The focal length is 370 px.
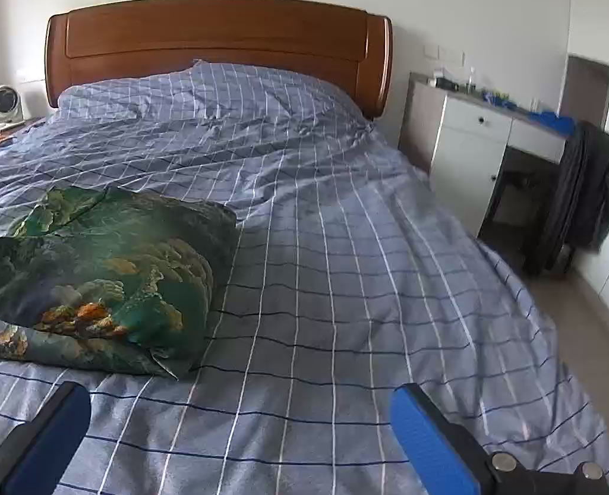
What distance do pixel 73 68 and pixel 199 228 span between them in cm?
166.5

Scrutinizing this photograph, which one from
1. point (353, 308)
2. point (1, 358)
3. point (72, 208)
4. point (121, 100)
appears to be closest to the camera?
point (1, 358)

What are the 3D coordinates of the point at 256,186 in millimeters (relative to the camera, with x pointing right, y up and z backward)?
(-102, 133, -779)

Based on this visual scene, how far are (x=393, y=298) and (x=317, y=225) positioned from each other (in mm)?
212

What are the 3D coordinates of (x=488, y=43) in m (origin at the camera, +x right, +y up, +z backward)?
(1.109, 1.181, -1.687)

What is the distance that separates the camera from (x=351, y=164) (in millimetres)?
1014

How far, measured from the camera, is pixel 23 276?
24.7 cm

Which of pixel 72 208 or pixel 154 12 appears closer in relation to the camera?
pixel 72 208

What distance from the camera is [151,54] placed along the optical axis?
4.802 feet

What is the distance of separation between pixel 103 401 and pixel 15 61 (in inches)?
87.04

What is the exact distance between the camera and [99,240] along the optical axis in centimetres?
32.0

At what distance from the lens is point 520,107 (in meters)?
1.861

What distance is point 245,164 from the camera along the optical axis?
895 mm

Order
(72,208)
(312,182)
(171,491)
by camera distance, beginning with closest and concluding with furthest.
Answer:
(171,491) < (72,208) < (312,182)

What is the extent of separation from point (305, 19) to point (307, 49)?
151 millimetres

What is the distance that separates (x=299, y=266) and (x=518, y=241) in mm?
1969

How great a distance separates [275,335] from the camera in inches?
15.19

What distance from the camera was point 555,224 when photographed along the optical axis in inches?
57.73

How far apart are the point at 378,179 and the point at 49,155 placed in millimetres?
925

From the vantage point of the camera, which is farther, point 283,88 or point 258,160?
point 283,88

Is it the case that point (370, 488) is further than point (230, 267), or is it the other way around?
point (230, 267)

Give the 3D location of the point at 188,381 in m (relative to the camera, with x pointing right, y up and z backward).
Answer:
(-0.105, -0.124, -0.308)

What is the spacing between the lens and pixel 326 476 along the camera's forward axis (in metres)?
0.250
